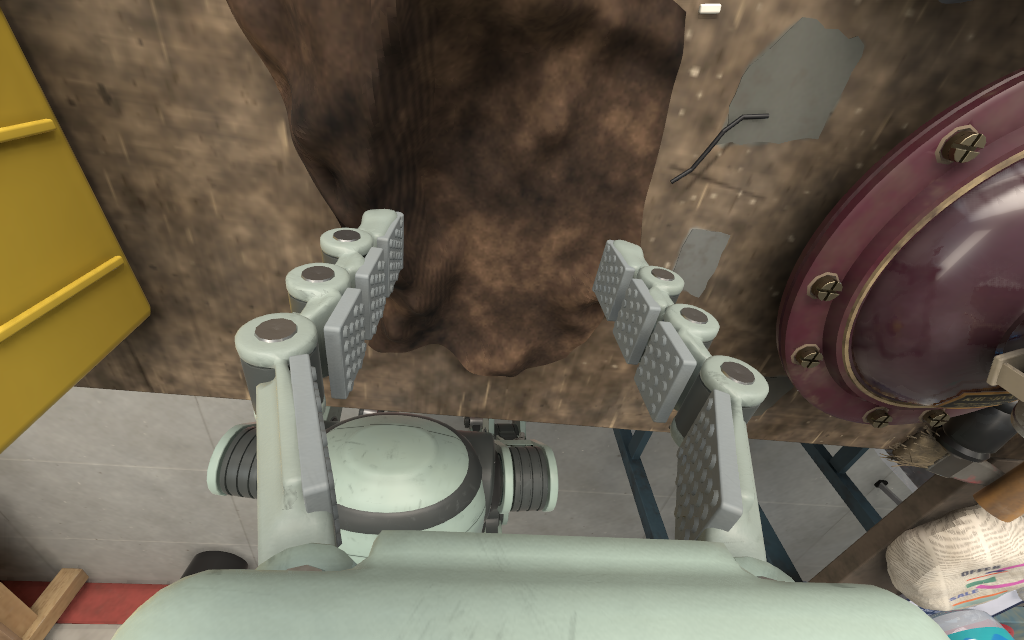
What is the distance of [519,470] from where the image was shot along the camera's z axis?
1.876 feet

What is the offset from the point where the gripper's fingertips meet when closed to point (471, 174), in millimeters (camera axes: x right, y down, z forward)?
(-16, -48, 40)

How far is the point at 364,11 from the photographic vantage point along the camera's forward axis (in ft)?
0.382

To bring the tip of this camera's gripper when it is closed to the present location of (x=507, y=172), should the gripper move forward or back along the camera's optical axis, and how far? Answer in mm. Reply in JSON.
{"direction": "forward", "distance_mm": 39}

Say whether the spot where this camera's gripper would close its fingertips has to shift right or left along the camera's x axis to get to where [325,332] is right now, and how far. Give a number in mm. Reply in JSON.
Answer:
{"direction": "left", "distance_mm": 38}

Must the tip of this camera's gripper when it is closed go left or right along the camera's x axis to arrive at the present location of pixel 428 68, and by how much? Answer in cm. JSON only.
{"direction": "left", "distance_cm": 2.6}

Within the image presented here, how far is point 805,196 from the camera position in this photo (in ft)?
0.664

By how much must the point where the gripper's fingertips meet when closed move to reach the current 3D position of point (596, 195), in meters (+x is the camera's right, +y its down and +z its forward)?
(0.042, -0.041, 0.048)

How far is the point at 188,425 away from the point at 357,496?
1.060 m

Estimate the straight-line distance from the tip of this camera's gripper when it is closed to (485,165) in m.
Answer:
0.065

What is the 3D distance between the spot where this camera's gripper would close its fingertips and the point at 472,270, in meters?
0.070

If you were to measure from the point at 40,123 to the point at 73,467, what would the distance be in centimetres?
170.0

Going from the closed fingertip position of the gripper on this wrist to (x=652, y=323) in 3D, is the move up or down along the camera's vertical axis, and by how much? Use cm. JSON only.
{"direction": "down", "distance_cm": 1.8}

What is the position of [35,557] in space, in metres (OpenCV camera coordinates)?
(-1.770, 0.882, 1.559)

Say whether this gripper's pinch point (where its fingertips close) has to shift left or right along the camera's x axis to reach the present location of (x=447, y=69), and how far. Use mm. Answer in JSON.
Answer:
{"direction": "left", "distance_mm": 20}

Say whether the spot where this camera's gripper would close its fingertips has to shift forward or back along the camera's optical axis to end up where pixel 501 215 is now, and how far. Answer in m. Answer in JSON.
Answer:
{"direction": "forward", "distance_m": 0.051}

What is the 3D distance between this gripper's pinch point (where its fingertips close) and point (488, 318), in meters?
0.087

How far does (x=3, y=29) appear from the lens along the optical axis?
0.488 feet

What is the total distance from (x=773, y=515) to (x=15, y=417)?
2014mm

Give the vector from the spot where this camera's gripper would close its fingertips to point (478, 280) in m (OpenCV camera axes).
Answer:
(-0.015, -0.003, 0.071)
